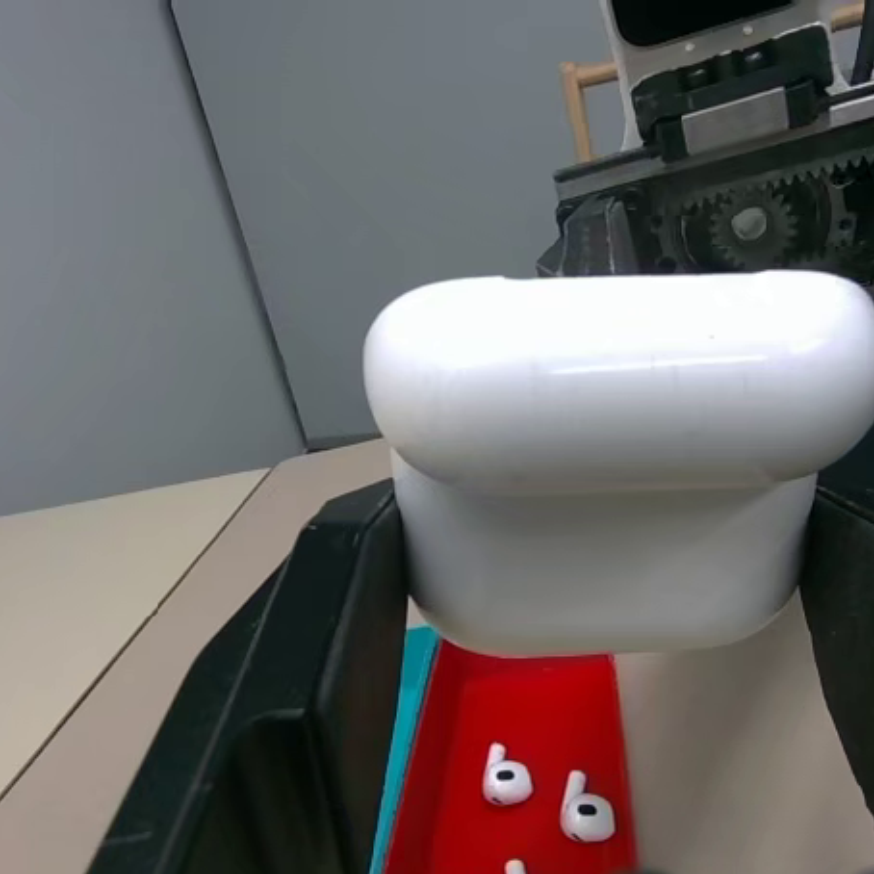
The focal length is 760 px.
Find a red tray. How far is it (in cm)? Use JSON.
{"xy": [551, 707], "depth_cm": 30.4}
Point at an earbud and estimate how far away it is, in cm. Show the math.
Location: (586, 813)
Endpoints: (563, 806), (611, 806)
Apparent size = 611 - 563 = 48 px
Physical size: about 1.6 cm
Distance = focal length * physical size / apparent size = 760 * 1.6 / 48 = 25.3 cm
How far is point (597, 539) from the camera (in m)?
0.087
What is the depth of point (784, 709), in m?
0.278
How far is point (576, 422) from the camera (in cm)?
7.2
